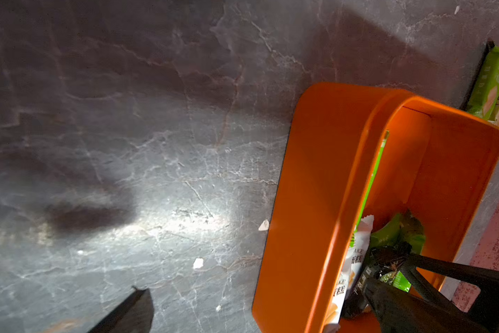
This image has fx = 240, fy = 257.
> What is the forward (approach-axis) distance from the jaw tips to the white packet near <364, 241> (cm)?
About 9.9 centimetres along the axis.
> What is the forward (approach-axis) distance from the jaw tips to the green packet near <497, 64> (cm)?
About 21.1 centimetres along the axis.
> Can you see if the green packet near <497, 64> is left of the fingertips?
no
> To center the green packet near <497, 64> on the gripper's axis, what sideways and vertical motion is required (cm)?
It's 25.1 centimetres to the right and 6.5 centimetres up.
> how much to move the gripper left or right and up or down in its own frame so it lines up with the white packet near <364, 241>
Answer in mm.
The in-plane displacement from the gripper axis to the white packet near <364, 241> amounts to 89 millimetres to the right and 65 millimetres down.
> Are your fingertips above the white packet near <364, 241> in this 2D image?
No.
